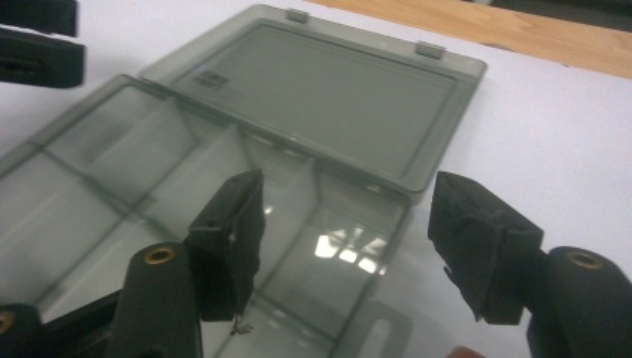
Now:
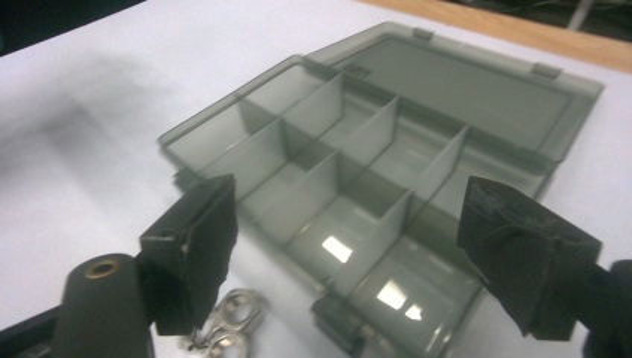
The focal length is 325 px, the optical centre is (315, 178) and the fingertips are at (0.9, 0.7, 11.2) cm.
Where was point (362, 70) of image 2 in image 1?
[218, 79]
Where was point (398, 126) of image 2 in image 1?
[250, 153]
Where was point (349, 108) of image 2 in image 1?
[201, 132]
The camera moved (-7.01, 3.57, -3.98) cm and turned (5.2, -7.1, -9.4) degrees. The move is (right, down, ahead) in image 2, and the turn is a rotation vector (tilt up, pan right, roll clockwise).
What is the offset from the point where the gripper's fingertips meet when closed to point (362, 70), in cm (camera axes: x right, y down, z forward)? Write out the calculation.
Match in image 1: (218, 79)
Lens distortion: small
Without the rotation = (218, 79) rotated by (-5.2, 7.1, 9.4) degrees = (276, 102)
Disparity in x = 276 - 362 = -86 px
Pixels from centre = 276 - 315 = -39 px
Depth = (focal length · move right - pixels from centre · move ahead) / disparity = (325 · (-7.01) - (-39) · (-3.98)) / (-86) = (-2278.25 - 155.22) / (-86) = -2433.47 / (-86) = 28.3 cm
Right of the camera = (x - centre x) · depth / focal length = (362 - 315) · 28.3 / 325 = 4.1 cm
Down from the camera = (y - centre y) · depth / focal length = (70 - 178) · 28.3 / 325 = -9.4 cm
Offset = (right, down, depth) - fingertips = (4.1, -9.4, 28.3) - (0.9, 0.7, 11.2) = (3.2, -10.1, 17.1) cm
Would closing now pinch that exact spot? no
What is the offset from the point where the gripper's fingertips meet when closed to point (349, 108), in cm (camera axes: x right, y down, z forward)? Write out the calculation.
Match in image 1: (201, 132)
Lens distortion: small
Without the rotation = (201, 132) rotated by (-5.2, 7.1, 9.4) degrees = (252, 149)
Disparity in x = 252 - 349 = -97 px
Pixels from centre = 252 - 315 = -63 px
Depth = (focal length · move right - pixels from centre · move ahead) / disparity = (325 · (-7.01) - (-63) · (-3.98)) / (-97) = (-2278.25 - 250.74) / (-97) = -2528.99 / (-97) = 26.1 cm
Right of the camera = (x - centre x) · depth / focal length = (349 - 315) · 26.1 / 325 = 2.7 cm
Down from the camera = (y - centre y) · depth / focal length = (108 - 178) · 26.1 / 325 = -5.6 cm
Offset = (right, down, depth) - fingertips = (2.7, -5.6, 26.1) - (0.9, 0.7, 11.2) = (1.8, -6.3, 14.9) cm
Would closing now pinch that exact spot? no
